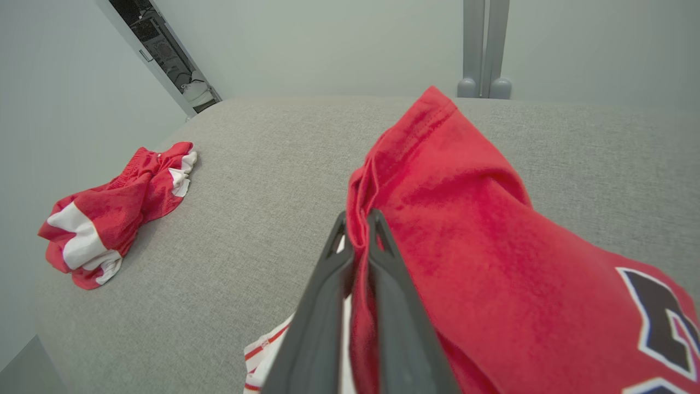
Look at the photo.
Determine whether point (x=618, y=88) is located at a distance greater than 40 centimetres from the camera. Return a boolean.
True
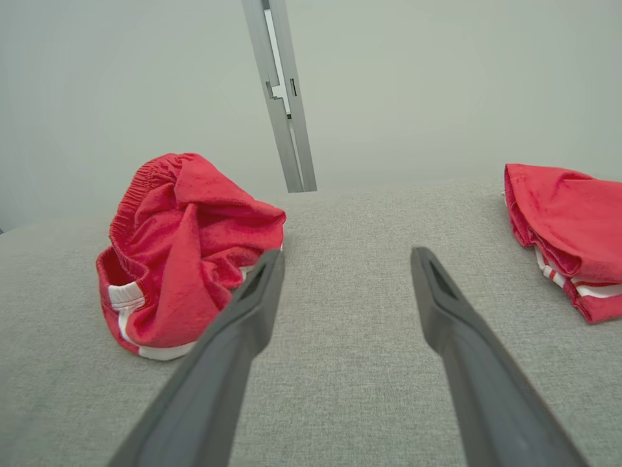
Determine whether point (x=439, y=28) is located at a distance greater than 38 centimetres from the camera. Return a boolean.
True
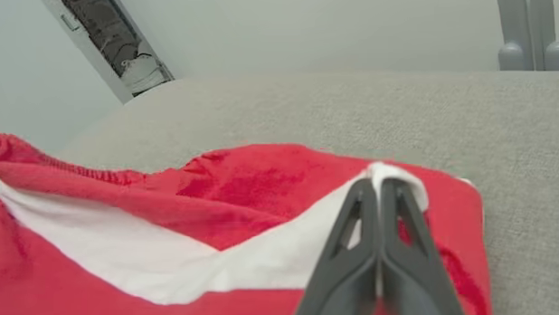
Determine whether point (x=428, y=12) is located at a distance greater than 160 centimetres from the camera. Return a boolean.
False
